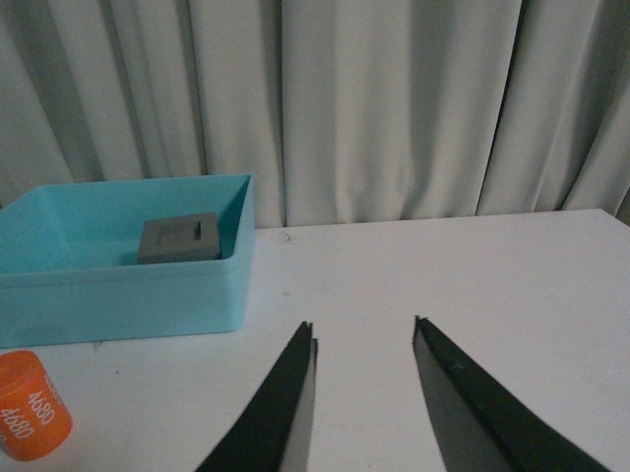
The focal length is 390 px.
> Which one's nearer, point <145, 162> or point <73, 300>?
Point <73, 300>
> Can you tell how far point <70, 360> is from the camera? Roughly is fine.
41 cm
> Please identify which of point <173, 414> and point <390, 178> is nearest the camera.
Point <173, 414>
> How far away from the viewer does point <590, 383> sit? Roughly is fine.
37 cm
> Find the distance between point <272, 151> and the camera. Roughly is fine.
58 cm
